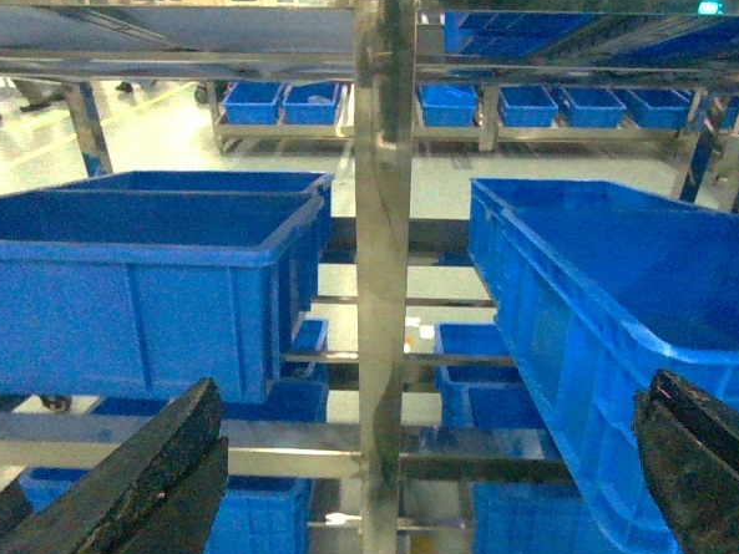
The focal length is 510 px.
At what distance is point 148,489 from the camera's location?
0.260ft

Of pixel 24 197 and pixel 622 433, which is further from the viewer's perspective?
pixel 24 197

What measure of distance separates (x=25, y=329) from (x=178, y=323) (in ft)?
0.554

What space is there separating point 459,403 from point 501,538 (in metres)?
0.304

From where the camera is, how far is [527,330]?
0.568 metres

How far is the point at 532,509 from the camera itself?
0.709 meters

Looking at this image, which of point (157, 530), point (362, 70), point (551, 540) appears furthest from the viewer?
point (551, 540)

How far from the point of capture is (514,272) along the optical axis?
63.4cm

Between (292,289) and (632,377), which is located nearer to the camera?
(632,377)

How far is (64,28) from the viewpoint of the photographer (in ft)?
1.474

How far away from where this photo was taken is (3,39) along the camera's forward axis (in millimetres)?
555

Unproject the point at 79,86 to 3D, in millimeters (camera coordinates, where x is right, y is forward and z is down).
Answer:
(-605, 1078, -399)

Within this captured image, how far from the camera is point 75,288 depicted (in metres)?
0.504

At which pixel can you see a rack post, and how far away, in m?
(385, 285), 0.382 m

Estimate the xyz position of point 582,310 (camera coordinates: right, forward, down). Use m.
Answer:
(0.174, 0.404, 0.028)

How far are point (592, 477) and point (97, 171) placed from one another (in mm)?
1164

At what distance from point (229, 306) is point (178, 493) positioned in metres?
0.425

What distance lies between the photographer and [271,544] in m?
0.781
